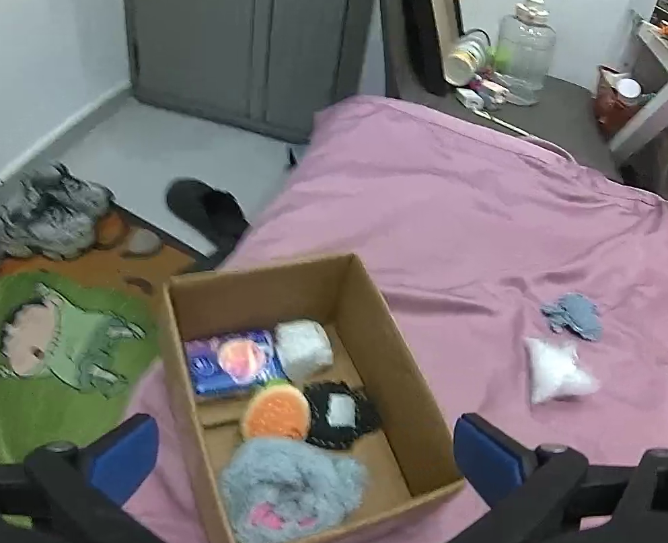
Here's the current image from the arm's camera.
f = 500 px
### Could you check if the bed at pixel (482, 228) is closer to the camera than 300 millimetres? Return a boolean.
false

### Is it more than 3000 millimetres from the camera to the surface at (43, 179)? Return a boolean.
false

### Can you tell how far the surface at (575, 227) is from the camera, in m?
0.614 metres

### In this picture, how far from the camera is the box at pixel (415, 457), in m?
0.355 metres

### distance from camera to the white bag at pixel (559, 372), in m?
0.429 metres

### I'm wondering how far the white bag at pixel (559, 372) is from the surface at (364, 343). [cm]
19.0 centimetres

